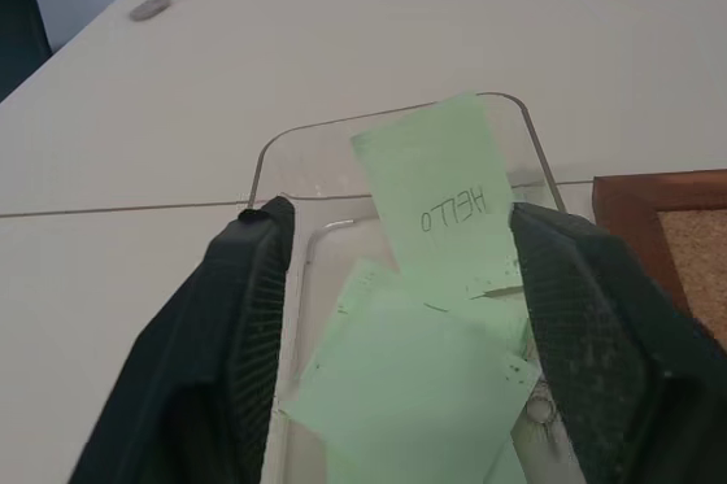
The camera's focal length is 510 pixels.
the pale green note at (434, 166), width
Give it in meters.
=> approx. 0.050 m
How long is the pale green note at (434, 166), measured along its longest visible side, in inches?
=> approx. 2.8 in
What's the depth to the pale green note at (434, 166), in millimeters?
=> approx. 195 mm
